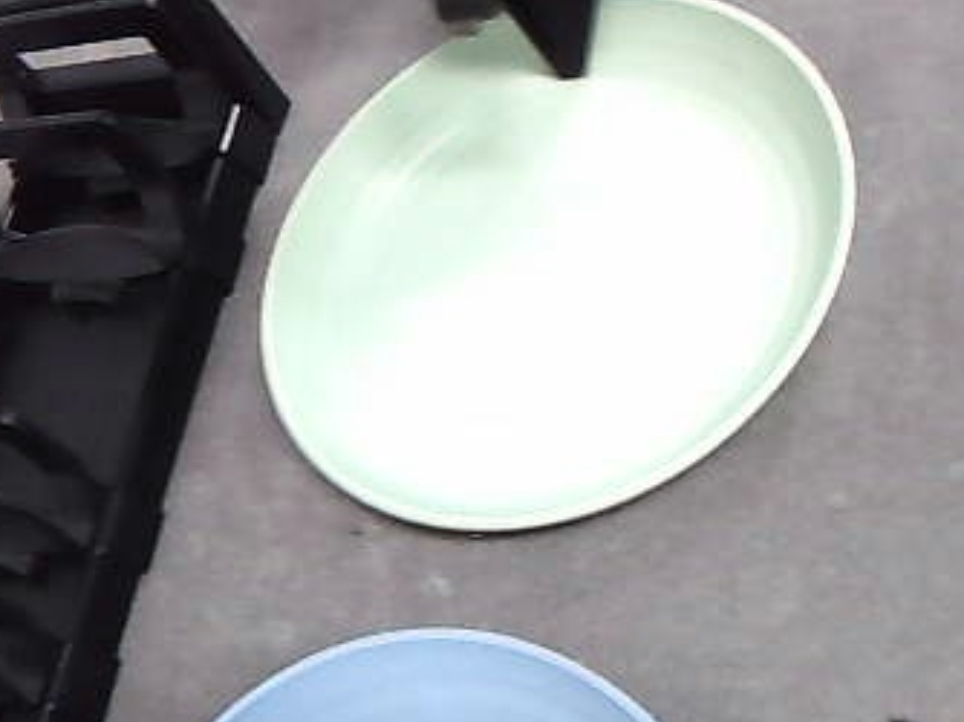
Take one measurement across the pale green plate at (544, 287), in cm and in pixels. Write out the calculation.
Actual size ≈ 20.6 cm
Edges: (267, 379), (849, 146)
Size in the image = √((849 - 267)² + (379 - 146)²) = 627 px
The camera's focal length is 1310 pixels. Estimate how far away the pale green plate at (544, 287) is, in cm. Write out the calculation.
Depth = focal length × actual size / size in the image = 1310 × 20.6 / 627 = 43.0 cm
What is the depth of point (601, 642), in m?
0.385
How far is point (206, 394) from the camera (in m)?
0.490
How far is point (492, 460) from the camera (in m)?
0.423
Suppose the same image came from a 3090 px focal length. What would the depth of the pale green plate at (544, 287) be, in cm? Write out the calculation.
Depth = focal length × actual size / size in the image = 3090 × 20.6 / 627 = 101.5 cm
